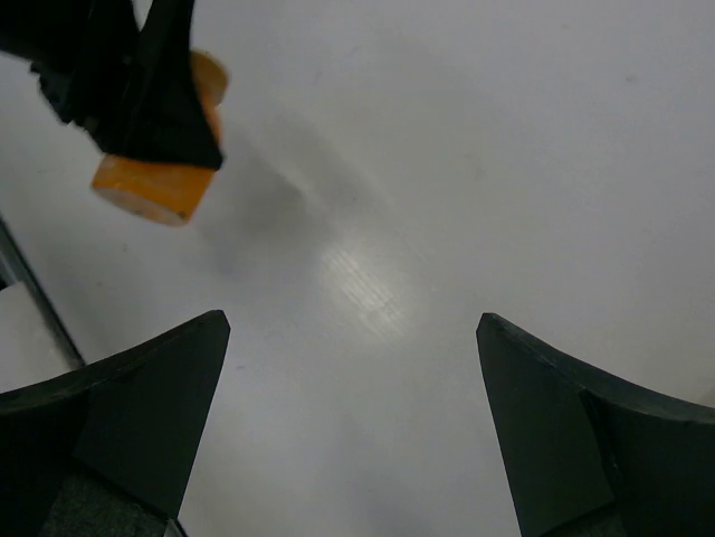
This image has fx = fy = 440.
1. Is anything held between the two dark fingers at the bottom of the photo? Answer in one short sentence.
No, the gap between them is empty.
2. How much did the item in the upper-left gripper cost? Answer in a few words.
Can't tell from the photo.
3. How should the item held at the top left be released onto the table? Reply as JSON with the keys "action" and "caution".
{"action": "Lower it until it rests on the table, then open the fingers slowly", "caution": "It looks rounded and may roll, so check that it is steady before moving away"}
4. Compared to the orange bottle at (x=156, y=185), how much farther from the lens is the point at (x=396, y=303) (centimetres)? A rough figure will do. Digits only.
10
